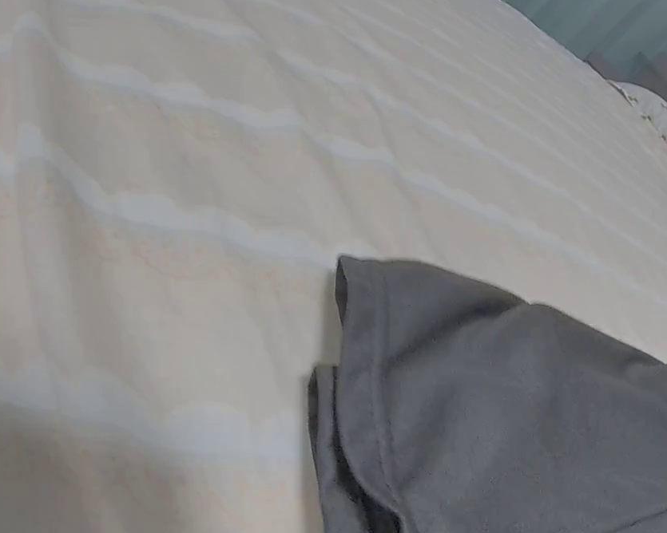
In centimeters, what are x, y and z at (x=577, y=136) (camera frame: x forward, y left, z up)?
(51.0, -32.5, 19.2)

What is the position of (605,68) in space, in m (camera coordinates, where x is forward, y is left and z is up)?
(1.468, -1.085, 0.889)

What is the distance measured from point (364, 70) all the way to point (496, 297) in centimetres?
19.8

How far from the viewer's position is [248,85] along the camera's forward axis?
0.727 feet

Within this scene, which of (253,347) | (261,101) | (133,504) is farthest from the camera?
(261,101)

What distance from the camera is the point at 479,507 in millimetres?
124

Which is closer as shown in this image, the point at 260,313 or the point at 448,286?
the point at 260,313

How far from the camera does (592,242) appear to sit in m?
0.321

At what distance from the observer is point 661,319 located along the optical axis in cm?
31.7

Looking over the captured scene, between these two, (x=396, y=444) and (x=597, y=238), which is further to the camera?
(x=597, y=238)

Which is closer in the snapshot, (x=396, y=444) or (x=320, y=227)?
(x=396, y=444)

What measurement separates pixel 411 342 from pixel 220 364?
2.95 inches

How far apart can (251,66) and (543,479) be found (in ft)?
0.855

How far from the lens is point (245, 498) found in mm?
104

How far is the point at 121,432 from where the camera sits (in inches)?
3.92

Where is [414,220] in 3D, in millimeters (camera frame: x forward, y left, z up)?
(214, -41, 24)

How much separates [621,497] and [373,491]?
0.153 m

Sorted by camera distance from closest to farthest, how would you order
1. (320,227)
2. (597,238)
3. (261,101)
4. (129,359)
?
(129,359), (320,227), (261,101), (597,238)

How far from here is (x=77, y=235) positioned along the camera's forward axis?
0.408 feet

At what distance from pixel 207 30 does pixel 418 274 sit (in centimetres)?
19.5

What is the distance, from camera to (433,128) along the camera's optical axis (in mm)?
291

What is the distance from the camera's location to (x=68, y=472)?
0.292ft

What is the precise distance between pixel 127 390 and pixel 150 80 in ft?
0.506
